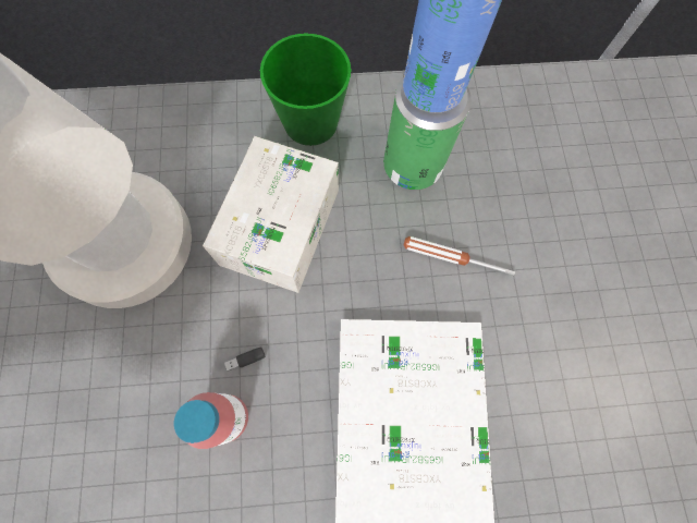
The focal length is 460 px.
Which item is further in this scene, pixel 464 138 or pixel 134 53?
pixel 134 53

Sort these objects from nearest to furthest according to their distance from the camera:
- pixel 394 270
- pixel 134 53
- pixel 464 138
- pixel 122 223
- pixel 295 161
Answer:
pixel 122 223, pixel 295 161, pixel 394 270, pixel 464 138, pixel 134 53

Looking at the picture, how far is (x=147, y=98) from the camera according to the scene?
1.746 feet

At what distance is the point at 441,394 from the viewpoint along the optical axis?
42.5cm

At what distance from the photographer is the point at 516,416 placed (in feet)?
1.425

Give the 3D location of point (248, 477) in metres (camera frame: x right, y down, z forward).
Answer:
(-0.090, 0.194, 0.414)

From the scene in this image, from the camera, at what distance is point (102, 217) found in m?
0.336

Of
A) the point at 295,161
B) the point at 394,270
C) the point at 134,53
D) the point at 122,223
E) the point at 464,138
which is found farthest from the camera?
the point at 134,53

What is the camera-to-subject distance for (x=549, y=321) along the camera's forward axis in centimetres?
46.2

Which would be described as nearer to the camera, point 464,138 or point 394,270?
point 394,270

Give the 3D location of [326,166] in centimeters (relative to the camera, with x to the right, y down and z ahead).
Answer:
(-2.1, -9.1, 44.0)

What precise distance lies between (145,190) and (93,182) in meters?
0.156

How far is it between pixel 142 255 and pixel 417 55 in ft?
0.998

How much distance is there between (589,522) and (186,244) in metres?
0.454

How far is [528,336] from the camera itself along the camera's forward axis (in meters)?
0.457

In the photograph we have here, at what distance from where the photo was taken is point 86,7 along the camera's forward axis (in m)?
1.402

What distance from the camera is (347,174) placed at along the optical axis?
50.7 centimetres

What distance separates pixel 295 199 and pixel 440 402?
23.0 cm

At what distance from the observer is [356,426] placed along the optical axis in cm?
41.5

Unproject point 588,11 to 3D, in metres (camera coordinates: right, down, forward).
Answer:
(0.748, -0.779, 1.434)

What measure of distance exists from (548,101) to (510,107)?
47 millimetres

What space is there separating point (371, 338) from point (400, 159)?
17.6cm
